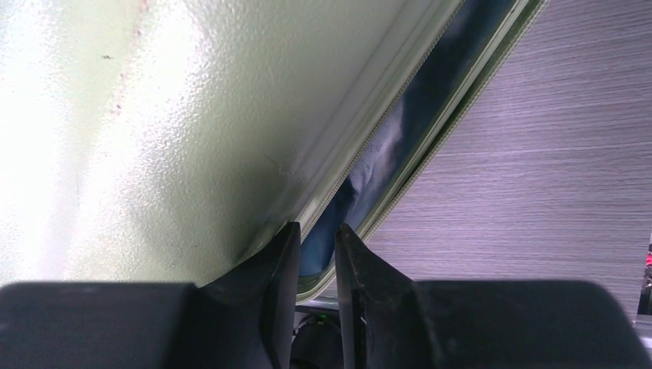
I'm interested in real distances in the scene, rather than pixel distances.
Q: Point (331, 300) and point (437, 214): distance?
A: 6.0 inches
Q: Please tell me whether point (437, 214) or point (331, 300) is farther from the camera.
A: Point (331, 300)
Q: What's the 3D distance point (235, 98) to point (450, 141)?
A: 8.1 inches
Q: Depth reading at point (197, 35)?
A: 3.8 inches
